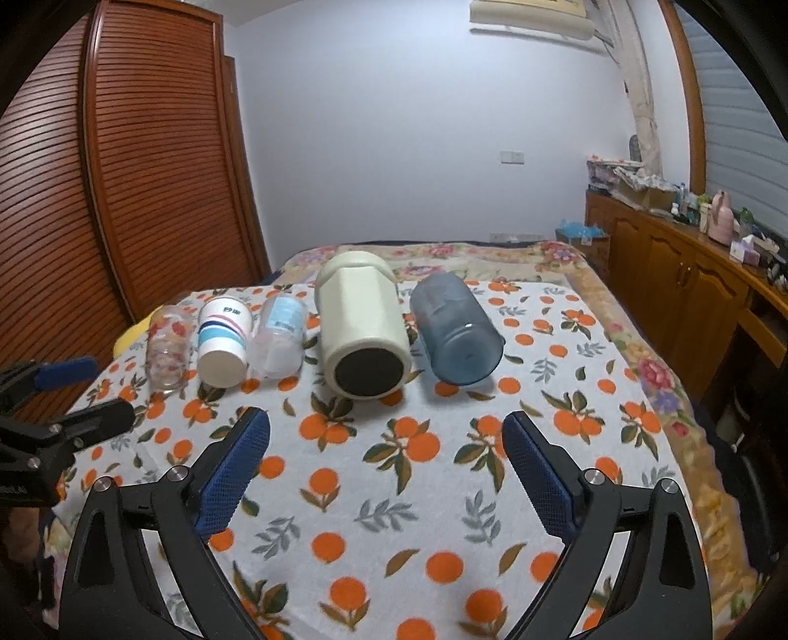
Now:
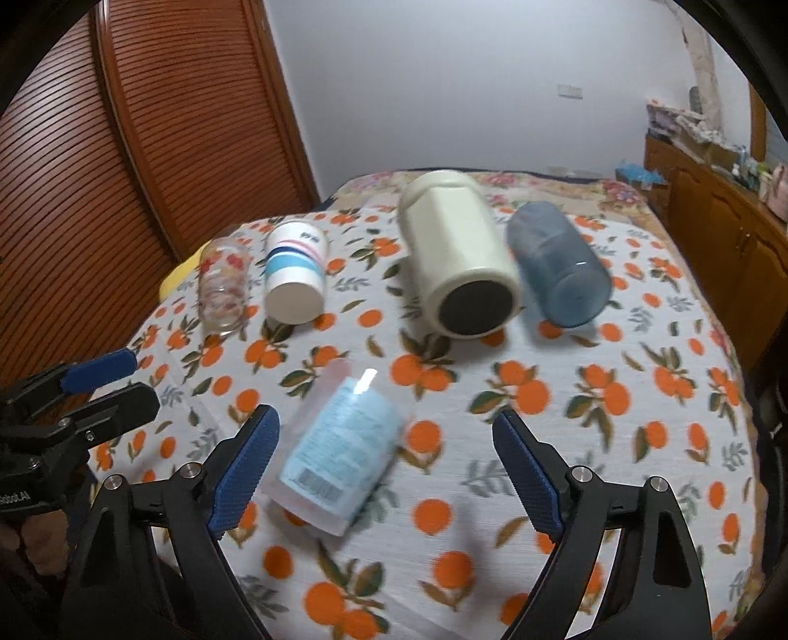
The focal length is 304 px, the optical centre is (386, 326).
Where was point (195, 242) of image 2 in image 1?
[149, 305]
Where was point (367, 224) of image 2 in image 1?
[296, 299]
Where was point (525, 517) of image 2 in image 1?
[415, 548]
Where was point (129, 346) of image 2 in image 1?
[85, 395]
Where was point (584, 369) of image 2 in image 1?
[477, 420]
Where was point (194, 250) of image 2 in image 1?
[147, 313]
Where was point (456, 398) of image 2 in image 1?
[354, 449]
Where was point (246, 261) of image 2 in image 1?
[189, 329]
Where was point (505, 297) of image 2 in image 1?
[394, 362]
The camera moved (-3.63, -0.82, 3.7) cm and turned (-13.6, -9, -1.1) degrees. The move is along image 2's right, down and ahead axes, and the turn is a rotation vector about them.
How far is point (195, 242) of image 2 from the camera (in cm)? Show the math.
In image 1: (149, 305)
Lens distortion: too large to triangulate
Depth by eye ≈ 78.2 cm
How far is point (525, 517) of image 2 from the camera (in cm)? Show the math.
In image 1: (415, 548)
Lens distortion: too large to triangulate
Depth by eye ≈ 12.6 cm
